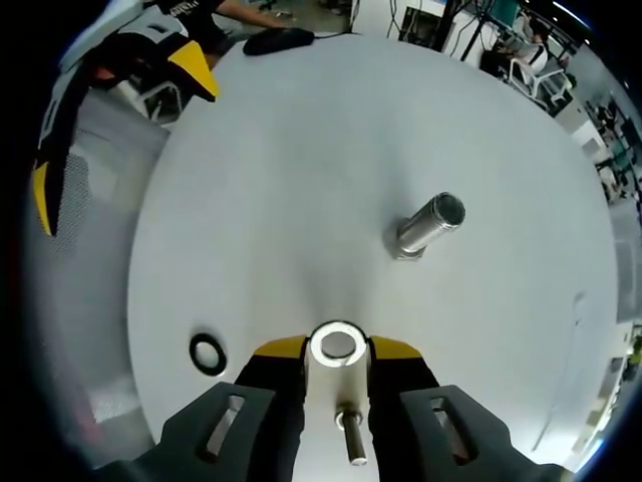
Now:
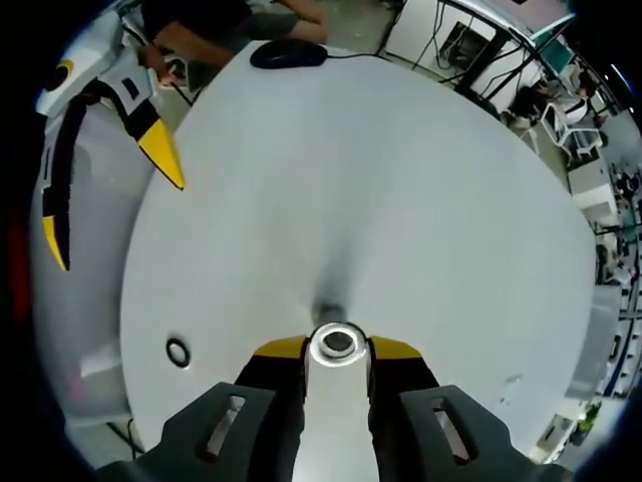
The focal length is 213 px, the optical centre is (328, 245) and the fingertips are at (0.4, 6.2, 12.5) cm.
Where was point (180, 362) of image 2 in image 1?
[211, 368]
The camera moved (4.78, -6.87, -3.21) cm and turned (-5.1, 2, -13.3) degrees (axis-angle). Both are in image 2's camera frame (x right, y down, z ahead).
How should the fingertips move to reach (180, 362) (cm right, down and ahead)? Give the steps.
Match in image 1: (211, 368)
Lens distortion: too large to triangulate
Estimated depth ≈ 16.4 cm
Right of the camera ≈ -16.2 cm
Down from the camera ≈ 12.8 cm
From the fingertips = (right, down, depth) - fingertips = (-16.2, 12.8, 16.4) - (0.4, 6.2, 12.5) = (-16.6, 6.6, 3.9) cm
Would closing now pinch that exact spot? no
